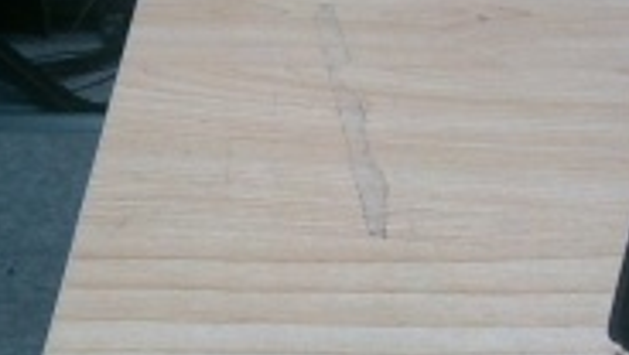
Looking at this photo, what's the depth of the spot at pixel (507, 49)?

13.3 inches.

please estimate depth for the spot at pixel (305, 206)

9.9 inches.

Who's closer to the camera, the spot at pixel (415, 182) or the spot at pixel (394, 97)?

The spot at pixel (415, 182).

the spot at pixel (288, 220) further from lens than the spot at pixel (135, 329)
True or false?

True.

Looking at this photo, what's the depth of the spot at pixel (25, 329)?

39.8 inches.

